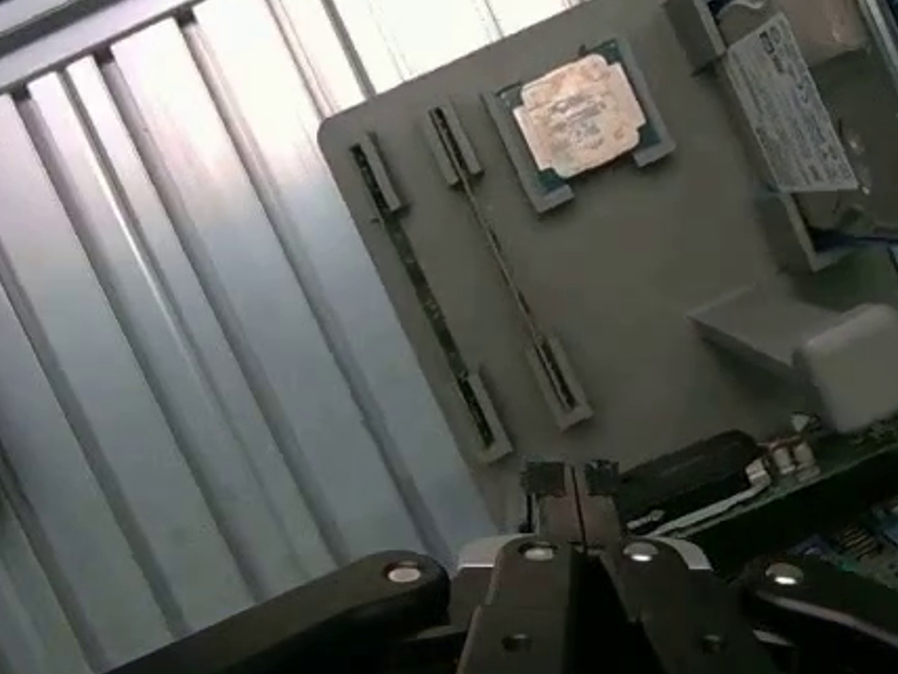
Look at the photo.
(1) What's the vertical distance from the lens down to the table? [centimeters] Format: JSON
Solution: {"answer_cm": 36.7}
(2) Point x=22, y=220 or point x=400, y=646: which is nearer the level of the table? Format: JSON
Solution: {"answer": "point x=22, y=220"}
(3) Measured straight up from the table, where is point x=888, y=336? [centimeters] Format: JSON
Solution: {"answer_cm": 14.4}
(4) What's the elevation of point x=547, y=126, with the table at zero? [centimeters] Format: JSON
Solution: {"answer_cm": 2.3}
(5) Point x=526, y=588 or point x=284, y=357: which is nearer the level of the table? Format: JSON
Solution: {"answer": "point x=284, y=357"}
